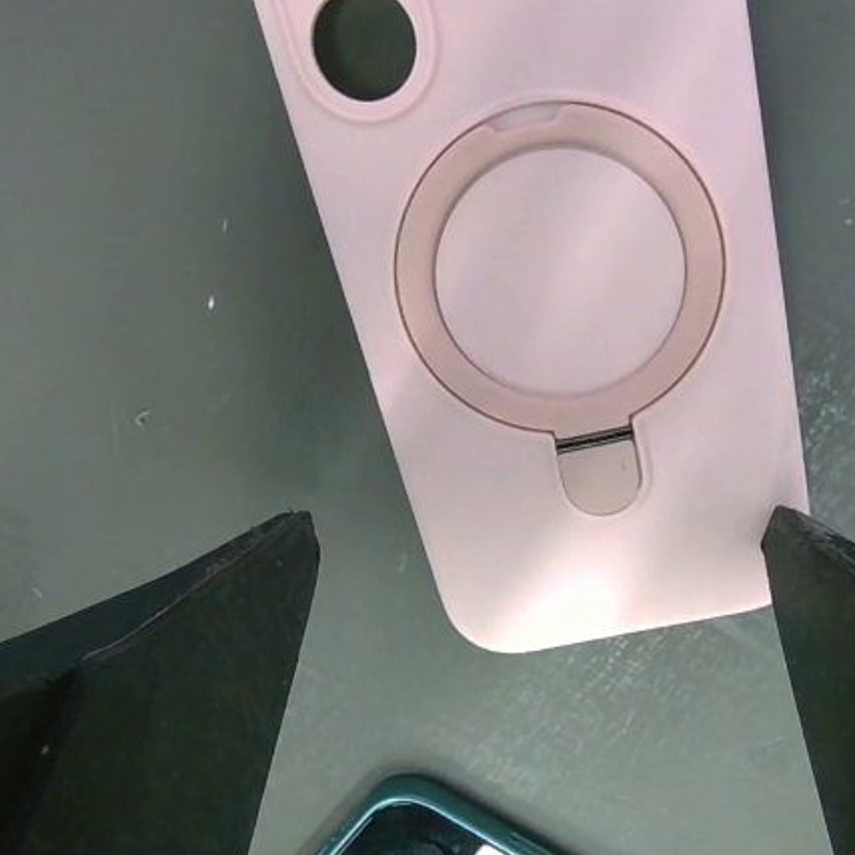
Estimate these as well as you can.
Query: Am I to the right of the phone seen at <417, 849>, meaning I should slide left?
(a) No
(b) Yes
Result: b
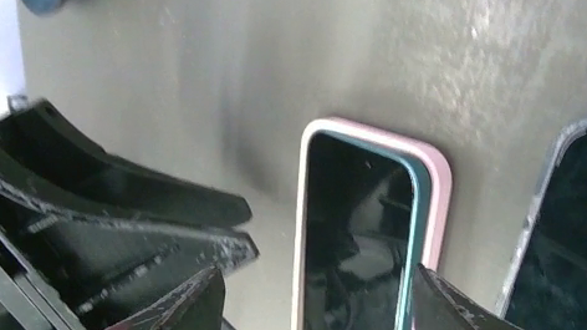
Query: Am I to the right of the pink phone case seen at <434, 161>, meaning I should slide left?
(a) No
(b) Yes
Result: a
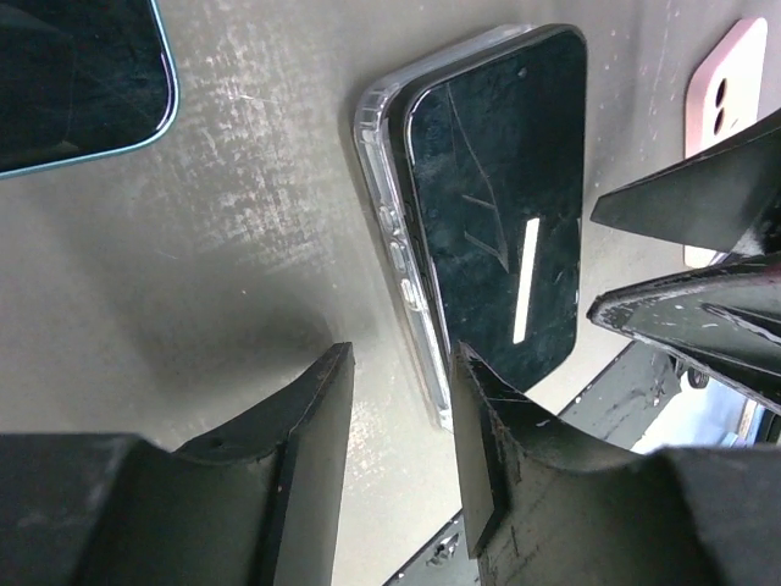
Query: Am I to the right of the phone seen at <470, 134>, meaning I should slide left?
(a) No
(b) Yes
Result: a
